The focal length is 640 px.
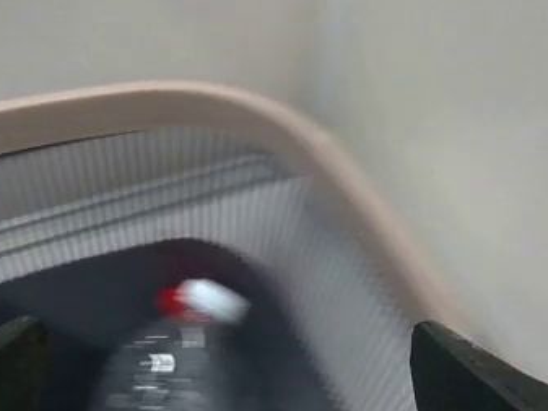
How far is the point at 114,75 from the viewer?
2.044 ft

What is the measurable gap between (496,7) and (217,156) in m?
0.273

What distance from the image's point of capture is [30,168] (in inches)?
12.12

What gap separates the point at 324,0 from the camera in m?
0.674

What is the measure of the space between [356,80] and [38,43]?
12.70 inches

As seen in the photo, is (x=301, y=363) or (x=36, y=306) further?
(x=36, y=306)

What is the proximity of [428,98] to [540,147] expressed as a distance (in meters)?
0.136

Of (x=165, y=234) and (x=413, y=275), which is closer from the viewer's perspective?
(x=413, y=275)

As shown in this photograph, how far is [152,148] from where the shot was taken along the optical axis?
0.324 m

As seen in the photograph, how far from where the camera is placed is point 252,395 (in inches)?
14.25

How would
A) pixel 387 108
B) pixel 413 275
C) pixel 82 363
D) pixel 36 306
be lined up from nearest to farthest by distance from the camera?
pixel 413 275 < pixel 36 306 < pixel 82 363 < pixel 387 108

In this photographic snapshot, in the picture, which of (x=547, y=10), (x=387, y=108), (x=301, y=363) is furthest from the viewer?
(x=387, y=108)

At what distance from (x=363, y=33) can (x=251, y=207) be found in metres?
0.381

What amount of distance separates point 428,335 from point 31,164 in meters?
0.233

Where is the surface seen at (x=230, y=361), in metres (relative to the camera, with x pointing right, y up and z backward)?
(-0.025, -0.090, -0.362)

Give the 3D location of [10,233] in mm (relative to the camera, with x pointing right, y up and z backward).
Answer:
(-136, -14, -323)

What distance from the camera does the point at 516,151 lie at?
498mm

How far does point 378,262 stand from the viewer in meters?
0.254

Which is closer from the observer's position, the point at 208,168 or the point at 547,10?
the point at 208,168

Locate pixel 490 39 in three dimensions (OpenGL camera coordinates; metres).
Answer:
(0.163, 0.124, -0.495)

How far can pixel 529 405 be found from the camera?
0.303 ft

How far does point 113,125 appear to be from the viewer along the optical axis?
0.309 m

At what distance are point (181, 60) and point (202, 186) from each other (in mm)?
339
